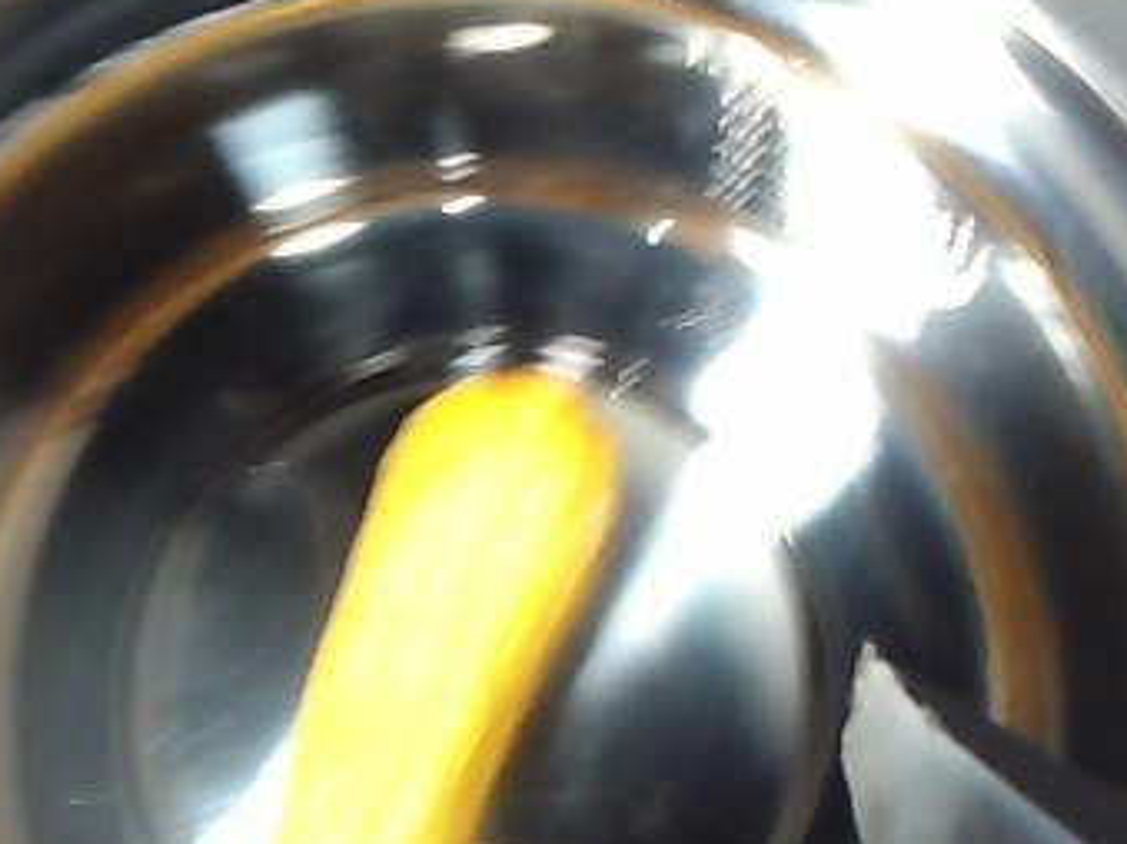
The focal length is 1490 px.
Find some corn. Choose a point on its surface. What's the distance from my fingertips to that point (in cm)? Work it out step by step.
Where the fingertips would meet: at (414, 693), depth ≈ 13.4 cm
Corn: at (473, 559), depth ≈ 24.7 cm
Ahead = object depth - fingertip depth = 24.7 - 13.4 = 11.3 cm
Right of the fingertips ≈ 1.0 cm
Down from the fingertips ≈ 0.0 cm
Distance = sqrt(ahead^2 + right^2 + down^2) = sqrt(11.3^2 + 1.0^2 + 0.0^2) = 11.3 cm
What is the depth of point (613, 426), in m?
0.301
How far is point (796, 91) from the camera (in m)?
0.247
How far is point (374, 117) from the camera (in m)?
0.267
